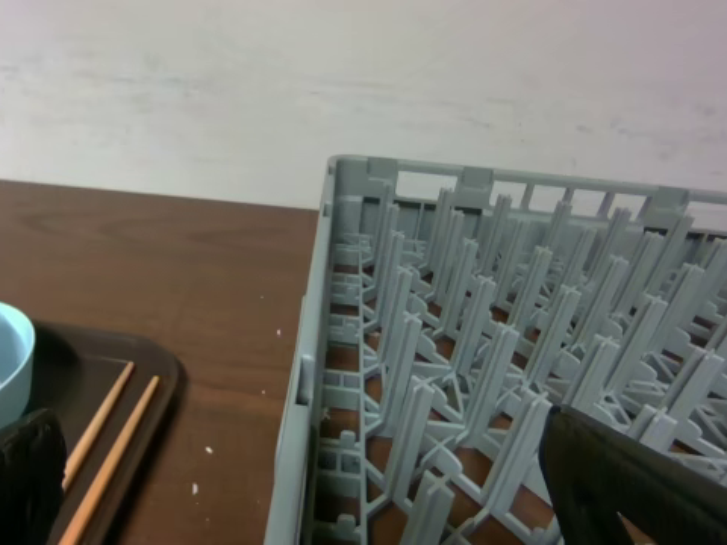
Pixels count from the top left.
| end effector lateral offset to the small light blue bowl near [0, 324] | 189 mm left. |
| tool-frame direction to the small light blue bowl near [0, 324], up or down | Down. |
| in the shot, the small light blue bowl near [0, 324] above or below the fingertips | Above. |
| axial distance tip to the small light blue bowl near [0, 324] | 200 mm. |
